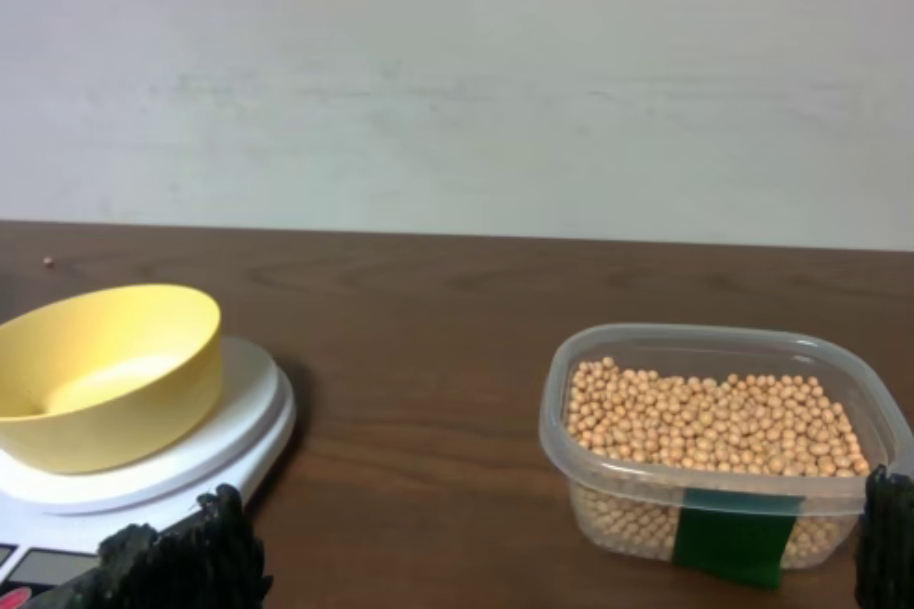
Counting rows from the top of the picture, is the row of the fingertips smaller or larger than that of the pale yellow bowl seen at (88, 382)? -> The row number is larger for the fingertips.
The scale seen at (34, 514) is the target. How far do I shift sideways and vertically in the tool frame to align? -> To center the scale seen at (34, 514) on the tool axis, the gripper moves 0.244 metres left and 0.127 metres down.
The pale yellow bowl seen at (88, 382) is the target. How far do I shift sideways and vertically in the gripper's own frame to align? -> The gripper should go 0.258 metres left and 0.095 metres down.
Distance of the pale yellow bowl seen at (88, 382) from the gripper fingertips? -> It's 0.353 metres.
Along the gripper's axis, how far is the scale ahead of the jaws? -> Roughly 0.150 metres.
